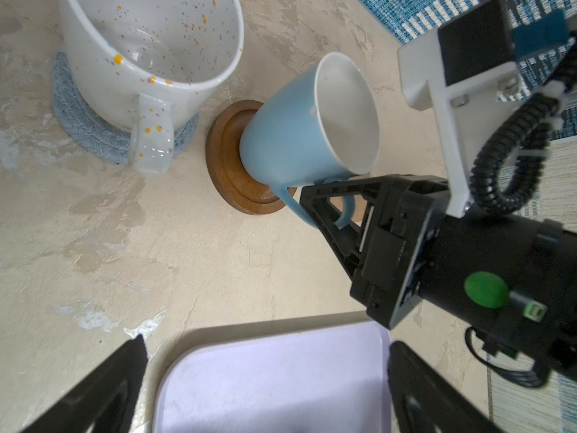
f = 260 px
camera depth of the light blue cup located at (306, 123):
16.8 cm
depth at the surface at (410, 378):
8.8 cm
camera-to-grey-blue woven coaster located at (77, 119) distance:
16.9 cm
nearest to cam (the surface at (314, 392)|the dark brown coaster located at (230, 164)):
the dark brown coaster located at (230, 164)
